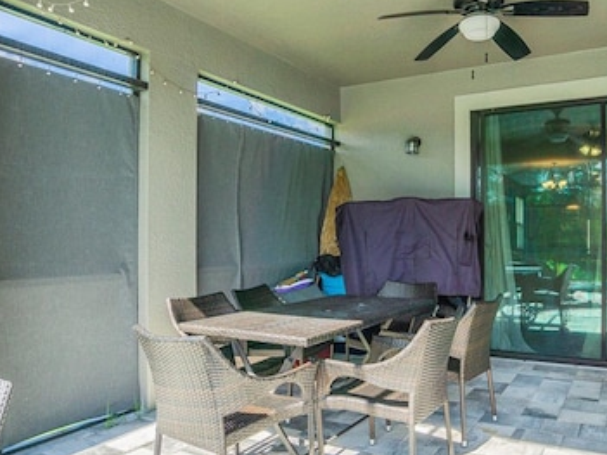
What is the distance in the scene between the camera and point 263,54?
4.93m

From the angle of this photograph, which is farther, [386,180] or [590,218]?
[386,180]

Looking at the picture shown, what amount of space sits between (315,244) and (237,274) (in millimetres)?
1151

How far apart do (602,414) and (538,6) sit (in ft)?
8.98

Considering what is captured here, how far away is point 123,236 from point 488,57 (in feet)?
11.8

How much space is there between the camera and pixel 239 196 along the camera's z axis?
4660mm

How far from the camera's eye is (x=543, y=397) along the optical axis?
3.58m

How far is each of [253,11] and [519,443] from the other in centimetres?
361

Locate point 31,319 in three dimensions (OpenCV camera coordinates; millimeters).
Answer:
(-1536, 542, 3311)

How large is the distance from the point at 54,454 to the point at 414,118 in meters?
4.26

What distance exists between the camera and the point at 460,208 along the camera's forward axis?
457 centimetres

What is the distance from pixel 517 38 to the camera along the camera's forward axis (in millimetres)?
3339

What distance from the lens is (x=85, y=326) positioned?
3546 mm

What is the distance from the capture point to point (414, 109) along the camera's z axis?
5451 mm

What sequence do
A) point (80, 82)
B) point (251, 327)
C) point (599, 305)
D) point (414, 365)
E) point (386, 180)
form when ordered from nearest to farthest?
point (414, 365) → point (251, 327) → point (80, 82) → point (599, 305) → point (386, 180)

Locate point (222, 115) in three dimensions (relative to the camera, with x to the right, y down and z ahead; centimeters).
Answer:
(-64, -95, 454)

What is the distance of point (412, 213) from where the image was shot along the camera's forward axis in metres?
4.77

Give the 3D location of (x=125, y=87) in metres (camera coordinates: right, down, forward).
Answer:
(-1.17, -0.96, 3.81)

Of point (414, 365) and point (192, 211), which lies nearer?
point (414, 365)

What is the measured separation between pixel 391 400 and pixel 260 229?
8.71ft

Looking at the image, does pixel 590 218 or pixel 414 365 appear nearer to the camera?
pixel 414 365

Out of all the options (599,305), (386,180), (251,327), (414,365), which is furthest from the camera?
(386,180)

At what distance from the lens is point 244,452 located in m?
2.96
